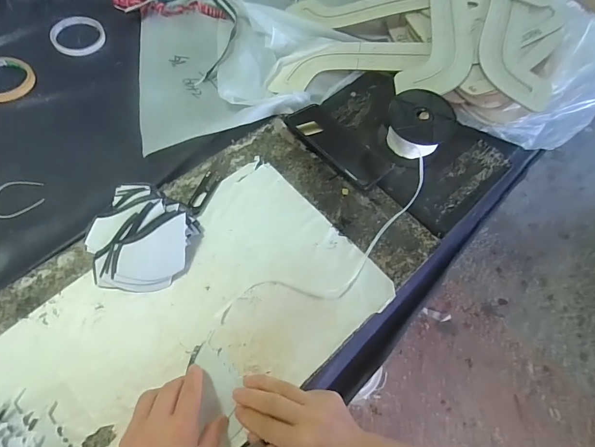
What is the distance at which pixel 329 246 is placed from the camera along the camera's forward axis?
1.517ft

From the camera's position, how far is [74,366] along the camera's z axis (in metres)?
0.38

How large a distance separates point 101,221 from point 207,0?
19.33 inches

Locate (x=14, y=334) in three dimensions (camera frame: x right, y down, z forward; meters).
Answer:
(-0.304, 0.118, 0.383)

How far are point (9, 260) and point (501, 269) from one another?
1.45 metres

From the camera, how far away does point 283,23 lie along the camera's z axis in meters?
0.63

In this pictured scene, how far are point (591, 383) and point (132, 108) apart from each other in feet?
5.27

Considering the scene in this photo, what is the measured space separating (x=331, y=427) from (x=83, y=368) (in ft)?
0.86

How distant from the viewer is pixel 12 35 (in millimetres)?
607

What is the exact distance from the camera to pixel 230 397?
1.218 feet

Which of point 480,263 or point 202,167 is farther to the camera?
point 480,263

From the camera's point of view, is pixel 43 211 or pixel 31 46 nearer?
pixel 43 211

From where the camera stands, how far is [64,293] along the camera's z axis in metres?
0.41

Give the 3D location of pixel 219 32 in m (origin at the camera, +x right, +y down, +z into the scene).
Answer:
(-0.139, -0.338, 0.637)

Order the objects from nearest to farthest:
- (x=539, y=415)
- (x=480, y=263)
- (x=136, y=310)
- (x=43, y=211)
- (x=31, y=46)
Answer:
(x=136, y=310) < (x=43, y=211) < (x=31, y=46) < (x=539, y=415) < (x=480, y=263)

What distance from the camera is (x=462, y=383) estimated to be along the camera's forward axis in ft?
3.81

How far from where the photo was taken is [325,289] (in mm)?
434

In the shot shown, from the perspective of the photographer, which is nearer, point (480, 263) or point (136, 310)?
point (136, 310)

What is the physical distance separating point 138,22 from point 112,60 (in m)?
0.10

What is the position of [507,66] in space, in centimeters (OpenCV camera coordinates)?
(33.3, -24.9, 57.5)

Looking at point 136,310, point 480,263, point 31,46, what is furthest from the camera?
point 480,263

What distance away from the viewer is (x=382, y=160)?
1.826 feet

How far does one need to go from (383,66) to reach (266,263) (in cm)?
38.5
